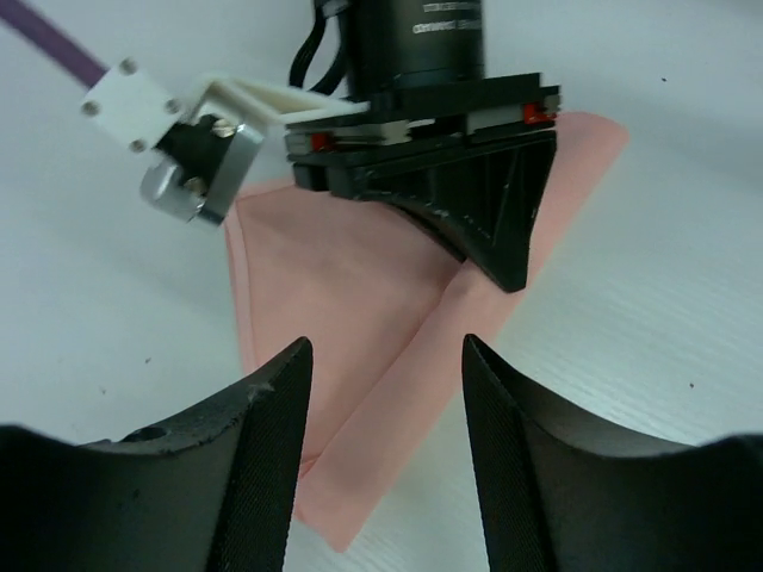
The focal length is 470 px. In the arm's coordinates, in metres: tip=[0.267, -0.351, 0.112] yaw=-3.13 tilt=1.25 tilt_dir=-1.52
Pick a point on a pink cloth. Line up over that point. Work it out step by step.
Pink cloth: pixel (332, 271)
Going straight down, the gripper lands at: (407, 391)
Gap right in the picture ≈ -0.042 m
Gap up in the picture ≈ 0.069 m
Picture right, in the arm's axes = (cos(yaw), sin(yaw)) = (cos(-3.13), sin(-3.13)) = (-1.000, -0.012)
Picture up, in the arm's axes = (-sin(yaw), cos(yaw)) = (0.012, -1.000)
Move = gap right · picture right + gap up · picture up = -0.042 · (-1.000, -0.012) + 0.069 · (0.012, -1.000) = (0.043, -0.068) m
Goal = tip + move = (0.267, -0.351) + (0.043, -0.068) = (0.310, -0.419) m
Length of the move = √(0.043² + (-0.068)²) = 0.080 m
Lined up already (within 0.02 m)? 0.080 ≥ 0.02, so no
